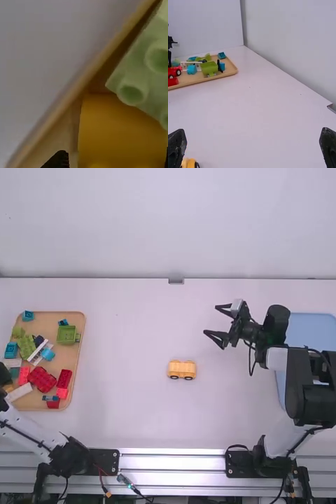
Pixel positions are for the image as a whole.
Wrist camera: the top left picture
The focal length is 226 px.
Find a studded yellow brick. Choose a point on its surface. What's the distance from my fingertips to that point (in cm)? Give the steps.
Where the fingertips would meet: pixel (113, 161), depth ≈ 9.5 cm
Studded yellow brick: pixel (122, 137), depth ≈ 8.1 cm
Ahead = object depth − fingertip depth = 8.1 − 9.5 = -1.4 cm
Right of the fingertips ≈ 0.3 cm
Down from the fingertips ≈ -1.4 cm
Straight-line distance = √(ahead² + right² + down²) = √((-1.4)² + 0.3² + (-1.4)²) = 2.0 cm
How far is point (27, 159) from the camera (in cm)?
11.2
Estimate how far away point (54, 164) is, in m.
0.08
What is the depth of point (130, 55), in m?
0.07
